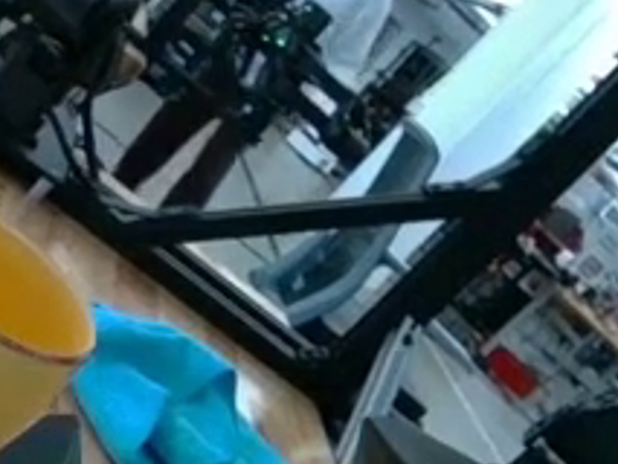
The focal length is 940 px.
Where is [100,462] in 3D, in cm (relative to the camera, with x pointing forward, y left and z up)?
(47.8, 11.0, -12.1)

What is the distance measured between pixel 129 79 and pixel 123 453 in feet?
1.126

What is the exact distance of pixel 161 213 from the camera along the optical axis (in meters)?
0.787

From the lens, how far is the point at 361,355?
0.842m

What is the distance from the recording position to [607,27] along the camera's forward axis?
12.094 ft

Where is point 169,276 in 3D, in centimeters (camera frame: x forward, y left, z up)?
(78.9, 12.0, -3.8)

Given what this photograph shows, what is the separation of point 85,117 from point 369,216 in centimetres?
24.9

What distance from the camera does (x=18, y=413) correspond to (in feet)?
0.995

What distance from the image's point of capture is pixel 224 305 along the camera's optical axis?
2.663ft

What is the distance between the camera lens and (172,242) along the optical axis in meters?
0.785

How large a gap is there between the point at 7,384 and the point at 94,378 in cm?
23.4

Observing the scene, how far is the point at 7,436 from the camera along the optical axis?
0.307 meters

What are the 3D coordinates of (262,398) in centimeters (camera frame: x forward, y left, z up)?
(75.2, 4.0, -13.4)

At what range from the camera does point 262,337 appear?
82.6 cm

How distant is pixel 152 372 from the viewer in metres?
0.545
